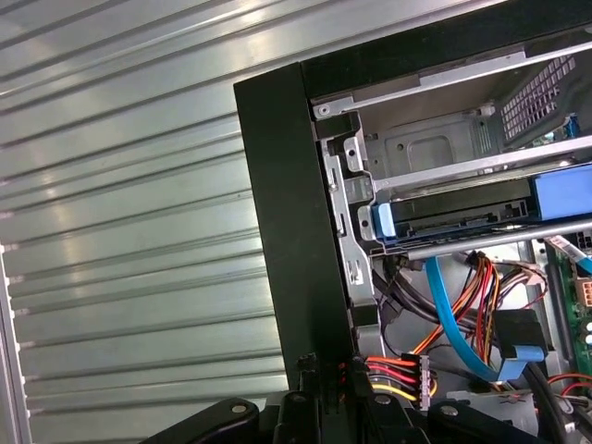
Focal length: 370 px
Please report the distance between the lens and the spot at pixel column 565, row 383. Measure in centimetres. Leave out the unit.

29.6

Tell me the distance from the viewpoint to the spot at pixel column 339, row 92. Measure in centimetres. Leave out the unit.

17.4

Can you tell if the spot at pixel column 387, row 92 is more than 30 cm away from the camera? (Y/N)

N

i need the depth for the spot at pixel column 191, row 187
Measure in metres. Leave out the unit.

0.385

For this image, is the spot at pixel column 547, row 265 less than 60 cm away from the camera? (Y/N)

Y

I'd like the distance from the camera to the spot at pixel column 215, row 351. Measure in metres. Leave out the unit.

0.381

